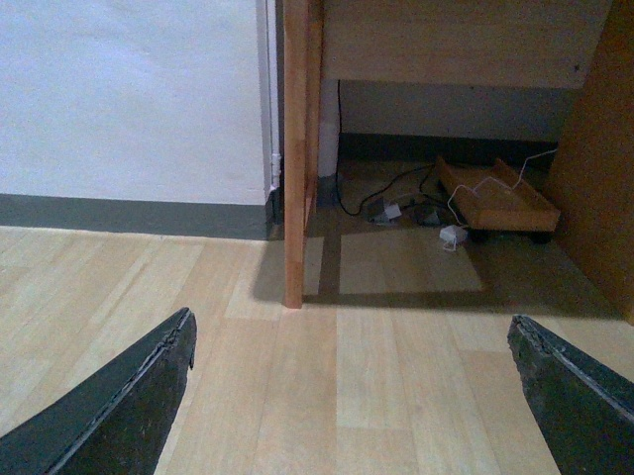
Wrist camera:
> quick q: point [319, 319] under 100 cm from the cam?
yes
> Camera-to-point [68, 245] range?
108.3 cm
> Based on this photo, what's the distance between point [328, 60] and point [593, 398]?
104.4 cm
